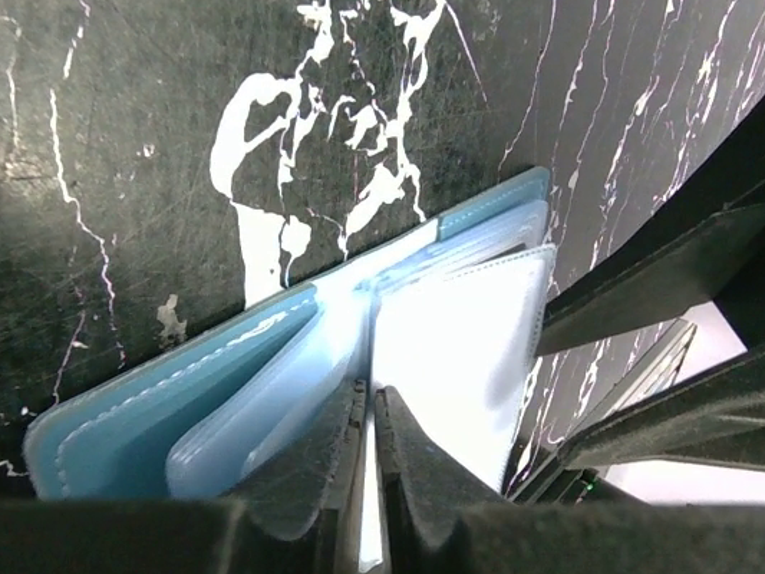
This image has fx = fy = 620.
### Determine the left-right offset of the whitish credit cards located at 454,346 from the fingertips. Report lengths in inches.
0.9 inches to the right

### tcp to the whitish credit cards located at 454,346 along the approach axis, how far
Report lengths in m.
0.014 meters

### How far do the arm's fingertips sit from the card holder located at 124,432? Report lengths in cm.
6.3 centimeters

